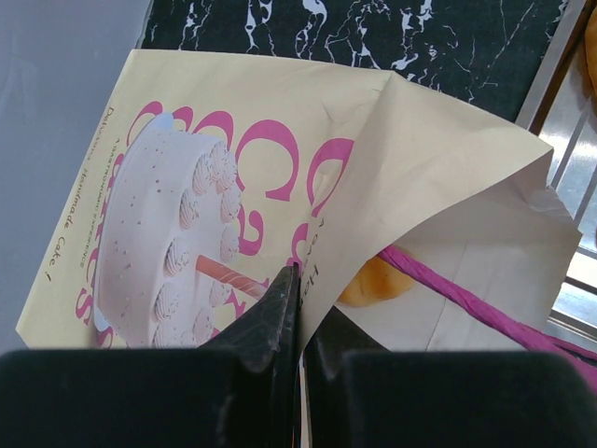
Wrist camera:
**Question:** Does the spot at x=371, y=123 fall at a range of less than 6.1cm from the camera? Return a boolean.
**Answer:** False

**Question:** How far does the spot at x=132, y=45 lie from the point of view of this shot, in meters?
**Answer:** 0.422m

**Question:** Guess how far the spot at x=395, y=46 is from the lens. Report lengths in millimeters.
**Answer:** 340mm

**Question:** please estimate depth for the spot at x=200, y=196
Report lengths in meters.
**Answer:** 0.165m

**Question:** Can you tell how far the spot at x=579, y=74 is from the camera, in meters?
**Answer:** 0.294m

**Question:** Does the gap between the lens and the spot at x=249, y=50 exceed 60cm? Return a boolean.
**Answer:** False

